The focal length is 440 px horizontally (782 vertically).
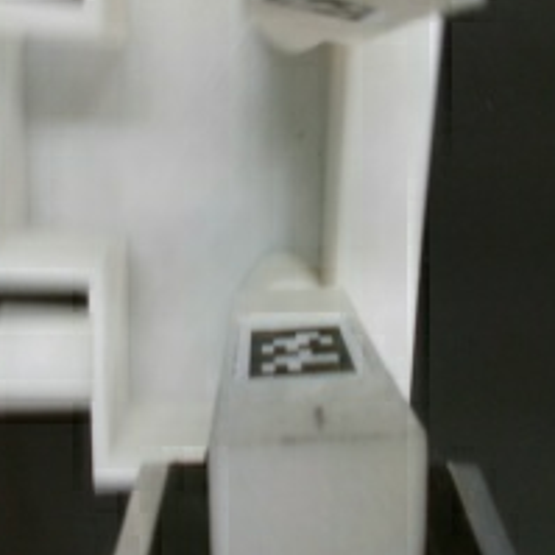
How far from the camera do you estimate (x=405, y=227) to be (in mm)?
126

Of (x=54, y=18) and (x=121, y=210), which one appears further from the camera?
(x=121, y=210)

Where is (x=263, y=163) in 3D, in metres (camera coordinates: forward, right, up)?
(0.146, -0.005, 0.022)

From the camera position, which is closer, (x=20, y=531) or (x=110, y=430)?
(x=110, y=430)

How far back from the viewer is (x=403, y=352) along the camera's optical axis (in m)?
0.131

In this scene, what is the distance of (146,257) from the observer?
0.485 feet

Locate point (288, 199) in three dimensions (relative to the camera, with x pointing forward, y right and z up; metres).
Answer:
(0.149, 0.004, 0.015)

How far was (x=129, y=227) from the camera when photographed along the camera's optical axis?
146 mm

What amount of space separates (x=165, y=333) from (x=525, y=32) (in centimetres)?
13.4

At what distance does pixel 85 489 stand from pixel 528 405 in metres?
0.164

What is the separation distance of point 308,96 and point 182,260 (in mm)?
52

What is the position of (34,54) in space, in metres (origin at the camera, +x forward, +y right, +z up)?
(0.136, -0.075, 0.039)

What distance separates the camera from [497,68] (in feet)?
0.487

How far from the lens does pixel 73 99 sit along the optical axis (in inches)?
5.46

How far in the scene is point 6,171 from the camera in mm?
129

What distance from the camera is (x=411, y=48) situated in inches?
4.70

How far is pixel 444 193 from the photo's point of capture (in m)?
0.153

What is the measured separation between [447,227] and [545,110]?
40mm

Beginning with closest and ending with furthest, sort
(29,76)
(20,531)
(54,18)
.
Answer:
(54,18) → (29,76) → (20,531)

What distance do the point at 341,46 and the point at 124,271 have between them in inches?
3.15

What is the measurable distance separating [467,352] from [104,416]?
124mm

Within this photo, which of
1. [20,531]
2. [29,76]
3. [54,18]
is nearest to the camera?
[54,18]
